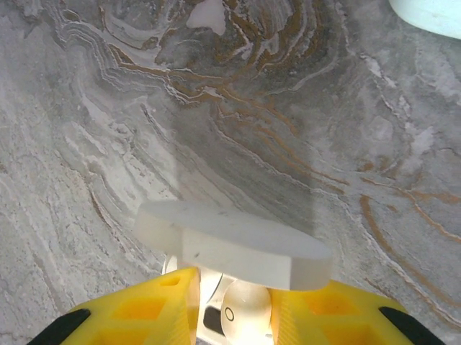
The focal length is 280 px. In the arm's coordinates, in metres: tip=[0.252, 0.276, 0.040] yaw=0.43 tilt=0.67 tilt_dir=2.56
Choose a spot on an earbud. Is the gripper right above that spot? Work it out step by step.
Earbud: at (245, 308)
Going straight down, the gripper lands at: (234, 279)
Gap right in the image ≈ 0.006 m
Gap up in the image ≈ -0.006 m
Image right, in the arm's axes = (cos(yaw), sin(yaw)) = (cos(0.43), sin(0.43)) = (0.909, 0.417)
Image up, in the arm's axes = (-sin(yaw), cos(yaw)) = (-0.417, 0.909)
Move = gap right × image right + gap up × image up = 0.006 × (0.909, 0.417) + (-0.006) × (-0.417, 0.909) = (0.008, -0.003) m
Goal = tip + move = (0.252, 0.276) + (0.008, -0.003) = (0.260, 0.273) m
Length of the move = √(0.008² + (-0.003)²) = 0.009 m
Lined up (within 0.02 m)? 0.009 < 0.02, so yes
